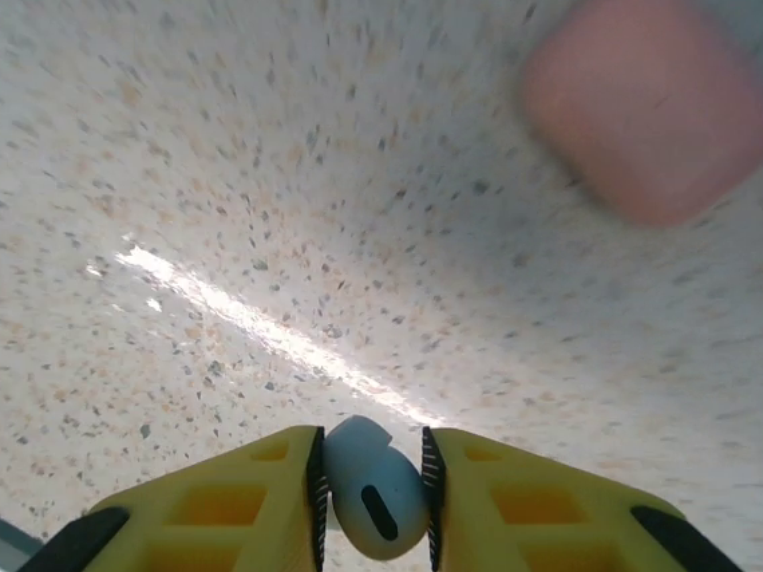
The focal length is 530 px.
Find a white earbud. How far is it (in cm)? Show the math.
Location: (368, 501)
Edges: (333, 507), (414, 467)
Apparent span = √((414 - 333)² + (507 - 467)²) = 90 px
True span ≈ 1.4 cm
Depth = focal length · true span / apparent span = 530 · 1.4 / 90 = 8.2 cm
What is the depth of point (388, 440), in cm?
8.8
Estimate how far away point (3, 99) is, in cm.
16.4
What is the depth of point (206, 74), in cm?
15.4
